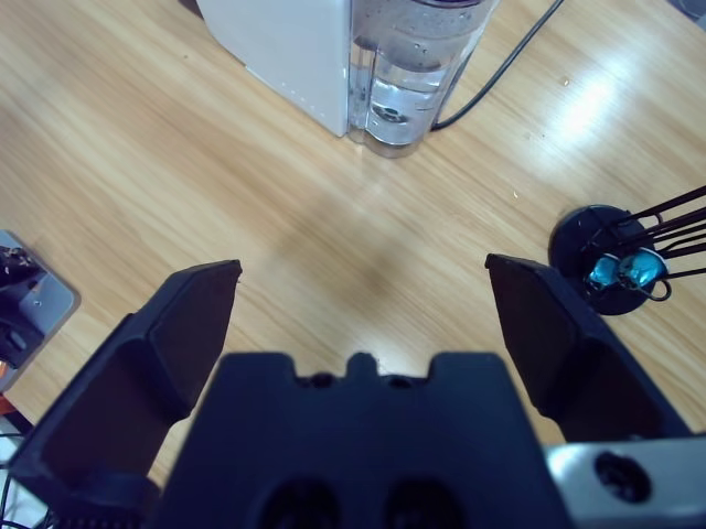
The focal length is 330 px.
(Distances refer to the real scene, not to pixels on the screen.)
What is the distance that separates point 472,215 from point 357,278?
5.19 inches

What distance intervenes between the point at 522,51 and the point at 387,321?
1.094 feet

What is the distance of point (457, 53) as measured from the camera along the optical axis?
208 millimetres

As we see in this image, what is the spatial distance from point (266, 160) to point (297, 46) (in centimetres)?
10.5

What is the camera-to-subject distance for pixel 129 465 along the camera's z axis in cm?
6.9

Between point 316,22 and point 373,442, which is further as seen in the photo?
point 316,22

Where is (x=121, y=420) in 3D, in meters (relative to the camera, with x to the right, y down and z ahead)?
(-0.050, 0.029, 0.068)

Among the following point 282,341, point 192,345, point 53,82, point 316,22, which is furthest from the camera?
point 53,82

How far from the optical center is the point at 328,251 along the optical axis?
31.3 centimetres

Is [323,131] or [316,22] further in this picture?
[323,131]

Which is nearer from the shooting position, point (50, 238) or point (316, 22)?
point (316, 22)

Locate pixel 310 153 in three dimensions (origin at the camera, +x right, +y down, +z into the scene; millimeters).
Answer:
(-51, -125, 327)

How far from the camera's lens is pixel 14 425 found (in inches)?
10.80

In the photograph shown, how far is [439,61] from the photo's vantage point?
0.680 ft

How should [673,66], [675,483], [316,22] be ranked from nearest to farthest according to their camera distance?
[675,483] < [316,22] < [673,66]

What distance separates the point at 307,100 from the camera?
1.006ft

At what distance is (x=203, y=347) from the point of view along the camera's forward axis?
94 millimetres

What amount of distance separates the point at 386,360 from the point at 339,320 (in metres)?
0.057

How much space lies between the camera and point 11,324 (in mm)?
264

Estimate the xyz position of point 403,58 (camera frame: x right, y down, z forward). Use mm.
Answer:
(26, -141, 208)

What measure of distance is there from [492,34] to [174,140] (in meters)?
0.357

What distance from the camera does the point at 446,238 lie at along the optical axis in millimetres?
323

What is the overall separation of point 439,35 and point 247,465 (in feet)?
0.740
